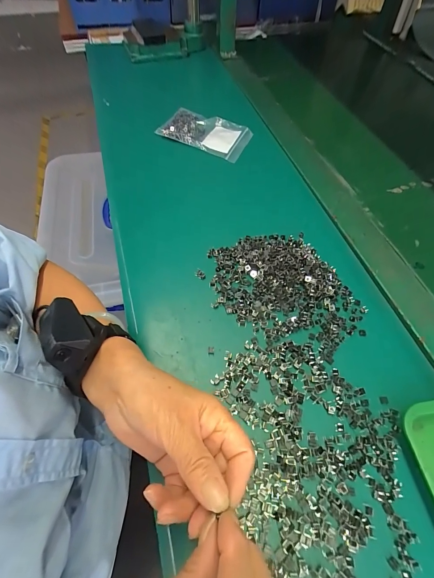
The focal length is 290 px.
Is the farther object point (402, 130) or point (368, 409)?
point (402, 130)

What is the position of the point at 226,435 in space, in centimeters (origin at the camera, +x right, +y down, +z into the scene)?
(0.7, 10.6, 21.1)

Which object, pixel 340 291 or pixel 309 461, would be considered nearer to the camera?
pixel 309 461

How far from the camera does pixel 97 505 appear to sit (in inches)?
13.22

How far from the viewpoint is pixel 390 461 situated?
10.08 inches

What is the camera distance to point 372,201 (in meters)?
0.458

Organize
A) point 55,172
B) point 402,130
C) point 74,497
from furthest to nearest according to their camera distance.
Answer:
1. point 402,130
2. point 55,172
3. point 74,497

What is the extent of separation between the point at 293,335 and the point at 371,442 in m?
0.119

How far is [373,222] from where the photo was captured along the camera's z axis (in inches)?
16.94

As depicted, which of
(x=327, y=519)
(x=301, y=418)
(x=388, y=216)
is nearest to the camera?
(x=327, y=519)

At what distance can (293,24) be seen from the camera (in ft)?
3.027

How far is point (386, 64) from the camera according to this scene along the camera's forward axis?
0.870 m

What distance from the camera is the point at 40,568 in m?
0.201

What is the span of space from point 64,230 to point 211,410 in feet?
3.774

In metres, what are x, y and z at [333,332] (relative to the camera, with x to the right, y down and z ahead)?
(0.129, 0.049, 0.321)

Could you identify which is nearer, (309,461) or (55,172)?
(309,461)

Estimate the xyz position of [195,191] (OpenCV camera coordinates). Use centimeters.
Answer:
(-4.3, -19.9, 59.3)

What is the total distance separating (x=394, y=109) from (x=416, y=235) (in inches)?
40.24

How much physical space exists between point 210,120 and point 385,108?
96.3 cm

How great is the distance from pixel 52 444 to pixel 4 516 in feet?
0.165

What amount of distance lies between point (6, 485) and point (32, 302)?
0.148 m

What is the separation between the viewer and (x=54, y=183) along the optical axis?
1.045 meters

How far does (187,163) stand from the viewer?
1.762 feet
